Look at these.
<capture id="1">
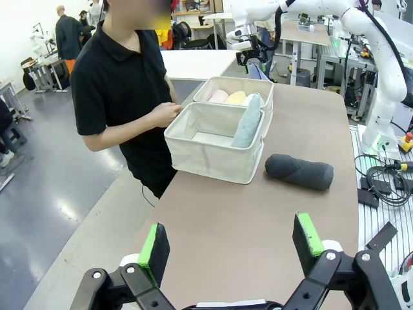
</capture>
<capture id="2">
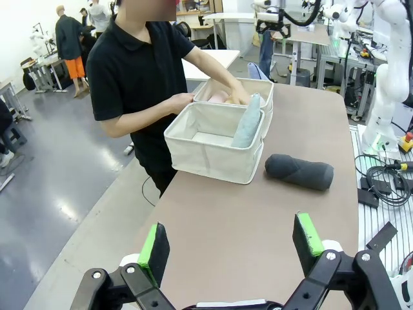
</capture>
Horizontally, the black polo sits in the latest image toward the left.
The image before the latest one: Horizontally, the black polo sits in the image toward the left.
